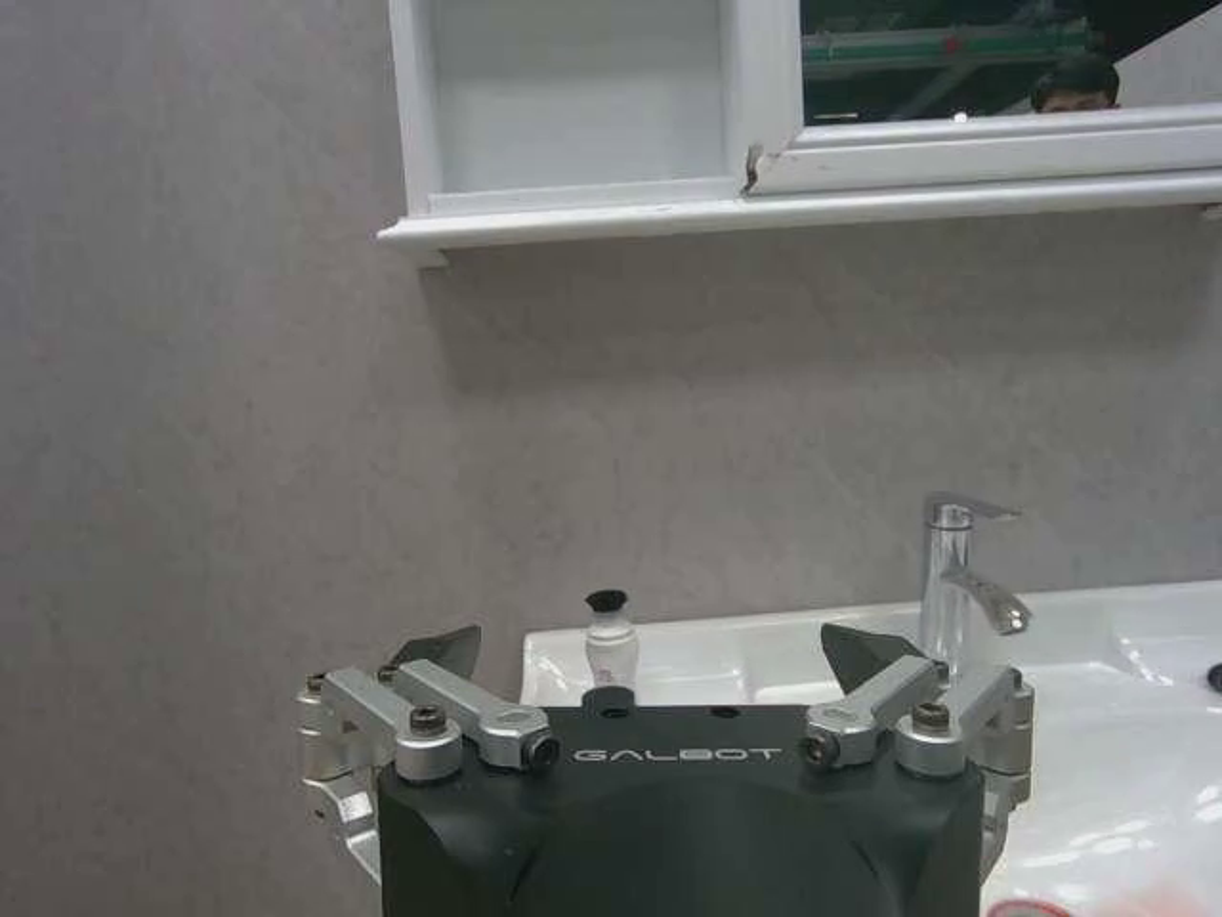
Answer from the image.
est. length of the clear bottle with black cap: 0.078 m
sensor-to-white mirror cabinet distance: 0.700 m
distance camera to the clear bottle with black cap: 0.587 m
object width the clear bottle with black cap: 0.039 m
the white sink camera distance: 0.635 m
